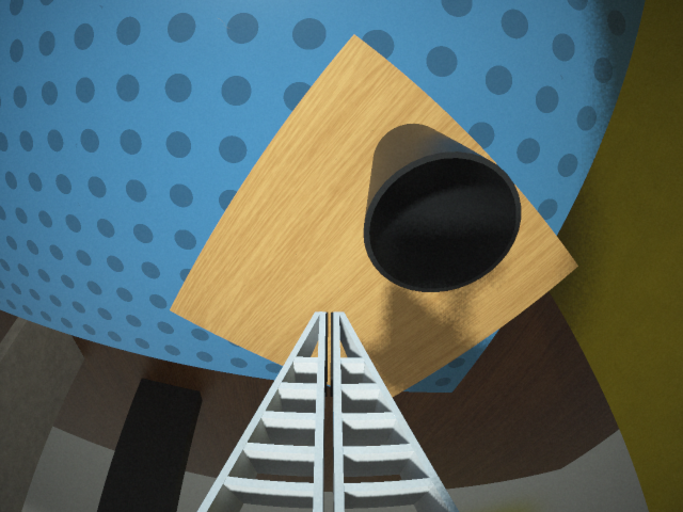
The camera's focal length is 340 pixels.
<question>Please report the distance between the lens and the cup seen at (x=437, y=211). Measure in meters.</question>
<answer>0.229 meters</answer>
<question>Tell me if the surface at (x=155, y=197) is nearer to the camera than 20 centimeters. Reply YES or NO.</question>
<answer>NO</answer>
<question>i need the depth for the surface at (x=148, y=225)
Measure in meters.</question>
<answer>0.269 meters</answer>
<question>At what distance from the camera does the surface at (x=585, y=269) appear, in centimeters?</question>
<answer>58.9 centimeters</answer>
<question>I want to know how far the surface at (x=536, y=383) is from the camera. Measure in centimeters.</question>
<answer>202.7 centimeters</answer>
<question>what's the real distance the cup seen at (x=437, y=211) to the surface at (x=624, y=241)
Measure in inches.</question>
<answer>21.0 inches</answer>
